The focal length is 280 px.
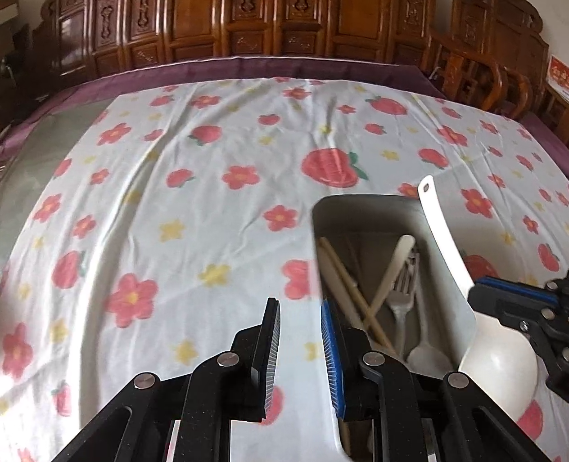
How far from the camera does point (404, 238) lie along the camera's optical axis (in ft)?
0.79

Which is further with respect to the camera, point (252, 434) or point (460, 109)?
point (460, 109)

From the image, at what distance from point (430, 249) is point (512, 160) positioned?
383mm

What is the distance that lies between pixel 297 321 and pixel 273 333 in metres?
0.13

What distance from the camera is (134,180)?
1.062 feet

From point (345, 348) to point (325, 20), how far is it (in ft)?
4.03

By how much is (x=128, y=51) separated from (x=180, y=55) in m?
0.28

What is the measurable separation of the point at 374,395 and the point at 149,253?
252 mm

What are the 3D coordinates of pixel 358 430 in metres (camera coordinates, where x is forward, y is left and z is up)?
(0.160, -0.053, -0.147)

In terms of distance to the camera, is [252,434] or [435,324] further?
[435,324]

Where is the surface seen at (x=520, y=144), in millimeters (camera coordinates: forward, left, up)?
(453, -551, 212)

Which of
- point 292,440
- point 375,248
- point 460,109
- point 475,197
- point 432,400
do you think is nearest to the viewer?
point 432,400

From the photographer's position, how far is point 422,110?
1.549 ft

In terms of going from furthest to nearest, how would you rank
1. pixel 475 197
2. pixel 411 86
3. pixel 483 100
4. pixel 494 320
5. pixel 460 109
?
pixel 411 86 > pixel 483 100 > pixel 460 109 > pixel 475 197 > pixel 494 320

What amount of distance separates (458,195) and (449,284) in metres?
0.18

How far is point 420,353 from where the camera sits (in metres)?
0.20

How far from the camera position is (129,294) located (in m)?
0.23

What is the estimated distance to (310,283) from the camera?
9.43 inches

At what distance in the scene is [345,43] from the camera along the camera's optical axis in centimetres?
95.4

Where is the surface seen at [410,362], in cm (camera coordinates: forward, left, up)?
(19.0, -10.1, -10.7)

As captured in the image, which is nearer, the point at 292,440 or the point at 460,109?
the point at 292,440

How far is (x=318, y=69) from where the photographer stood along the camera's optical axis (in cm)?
86.8

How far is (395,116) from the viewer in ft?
1.45
